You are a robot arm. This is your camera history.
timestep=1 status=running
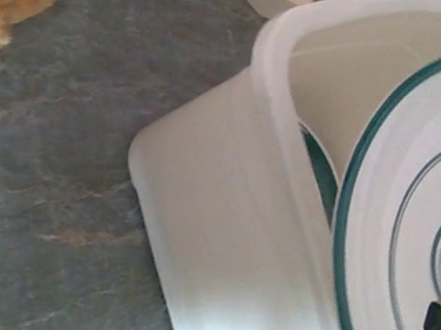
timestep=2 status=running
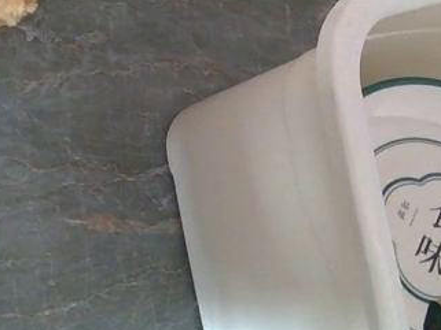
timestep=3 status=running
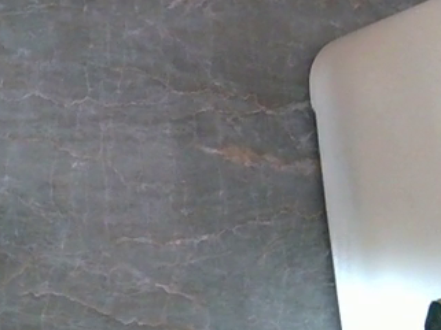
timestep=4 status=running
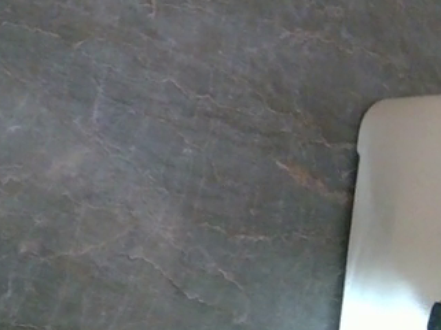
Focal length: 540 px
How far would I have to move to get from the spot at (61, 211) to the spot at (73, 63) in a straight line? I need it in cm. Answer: 7.5
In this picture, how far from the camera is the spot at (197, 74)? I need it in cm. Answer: 31.0
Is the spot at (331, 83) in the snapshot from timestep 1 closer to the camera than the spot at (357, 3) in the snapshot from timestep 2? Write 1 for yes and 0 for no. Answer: 0
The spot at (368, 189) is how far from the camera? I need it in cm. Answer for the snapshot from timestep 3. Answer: 29.3
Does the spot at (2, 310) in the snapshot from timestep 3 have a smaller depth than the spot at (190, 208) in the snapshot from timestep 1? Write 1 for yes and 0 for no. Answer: 1
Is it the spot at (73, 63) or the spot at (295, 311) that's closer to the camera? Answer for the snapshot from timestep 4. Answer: spot at (73, 63)
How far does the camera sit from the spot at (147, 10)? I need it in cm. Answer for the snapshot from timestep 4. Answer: 28.6
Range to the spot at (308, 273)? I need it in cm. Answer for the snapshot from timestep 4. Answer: 38.3
